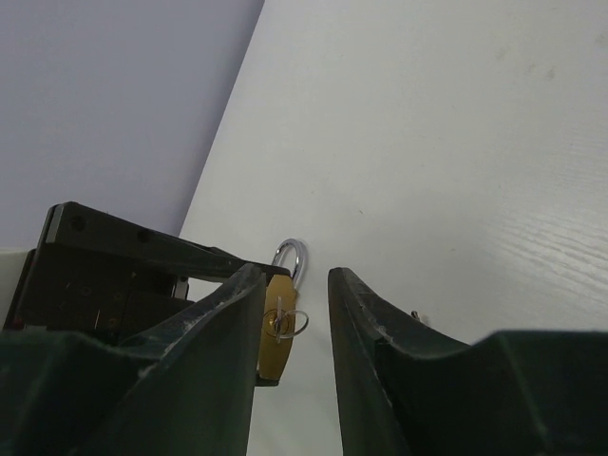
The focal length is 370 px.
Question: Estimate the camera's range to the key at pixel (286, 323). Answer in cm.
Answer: 17.4cm

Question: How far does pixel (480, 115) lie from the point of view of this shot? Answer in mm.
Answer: 281mm

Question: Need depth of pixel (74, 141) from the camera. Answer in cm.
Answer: 68.3cm

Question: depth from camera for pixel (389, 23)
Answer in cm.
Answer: 39.8cm

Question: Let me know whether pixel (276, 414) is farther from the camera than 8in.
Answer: yes

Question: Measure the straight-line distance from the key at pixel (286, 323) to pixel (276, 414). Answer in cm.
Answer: 25.5cm

